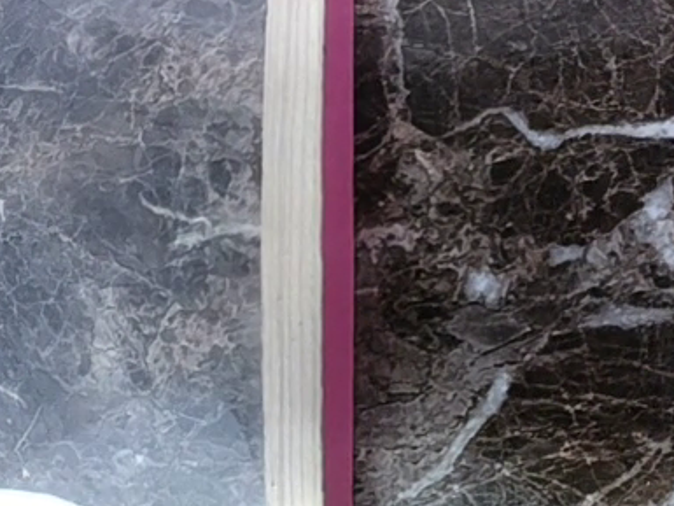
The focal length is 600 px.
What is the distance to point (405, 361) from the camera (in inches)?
5.44

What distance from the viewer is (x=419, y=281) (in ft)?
0.450

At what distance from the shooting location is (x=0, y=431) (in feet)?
0.635

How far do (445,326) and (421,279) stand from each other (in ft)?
0.040

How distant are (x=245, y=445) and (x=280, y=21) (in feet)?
0.354

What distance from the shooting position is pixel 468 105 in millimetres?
134

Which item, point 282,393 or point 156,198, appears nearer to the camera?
point 282,393

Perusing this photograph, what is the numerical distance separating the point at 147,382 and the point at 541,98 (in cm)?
13.0

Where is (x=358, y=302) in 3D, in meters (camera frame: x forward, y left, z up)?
(0.143, -0.005, -0.012)

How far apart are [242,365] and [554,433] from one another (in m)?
0.080

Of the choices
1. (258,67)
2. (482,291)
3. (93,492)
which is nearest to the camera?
(482,291)

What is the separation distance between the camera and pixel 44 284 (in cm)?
18.3

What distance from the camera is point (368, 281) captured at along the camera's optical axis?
142mm

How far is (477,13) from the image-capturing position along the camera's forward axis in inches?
5.23

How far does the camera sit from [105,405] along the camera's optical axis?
0.565ft

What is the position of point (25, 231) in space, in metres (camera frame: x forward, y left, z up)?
(0.187, 0.107, 0.007)

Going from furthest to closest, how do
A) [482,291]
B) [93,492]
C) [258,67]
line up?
[93,492]
[258,67]
[482,291]

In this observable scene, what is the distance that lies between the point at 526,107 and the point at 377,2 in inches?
1.83

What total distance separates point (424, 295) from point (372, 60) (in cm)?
5.8

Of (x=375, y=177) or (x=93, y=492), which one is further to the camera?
(x=93, y=492)

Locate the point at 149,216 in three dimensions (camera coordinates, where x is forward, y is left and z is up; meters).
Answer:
(0.166, 0.054, 0.011)

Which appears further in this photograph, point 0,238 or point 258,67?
point 0,238

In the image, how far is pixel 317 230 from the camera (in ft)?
0.433
